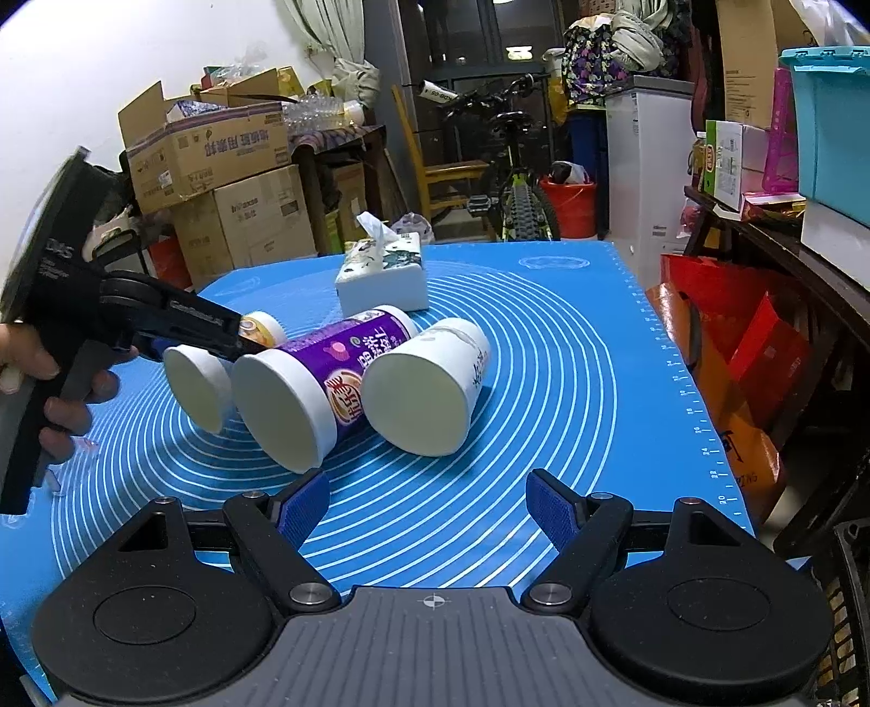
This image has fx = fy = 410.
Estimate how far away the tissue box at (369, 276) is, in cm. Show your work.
Physical span ≈ 8.9 cm
Edges: (335, 281), (424, 270)
Span in pixels = sqrt((424 - 335)^2 + (281 - 270)^2) = 90 px
Depth = focal length * physical span / span in pixels = 410 * 8.9 / 90 = 40.5 cm
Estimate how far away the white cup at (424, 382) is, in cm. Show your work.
Physical span ≈ 6.2 cm
Edges: (368, 366), (477, 397)
Span in pixels = sqrt((477 - 368)^2 + (397 - 366)^2) = 113 px
Depth = focal length * physical span / span in pixels = 410 * 6.2 / 113 = 22.5 cm
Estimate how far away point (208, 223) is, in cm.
96.2
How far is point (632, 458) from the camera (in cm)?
21.4
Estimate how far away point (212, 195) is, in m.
0.90
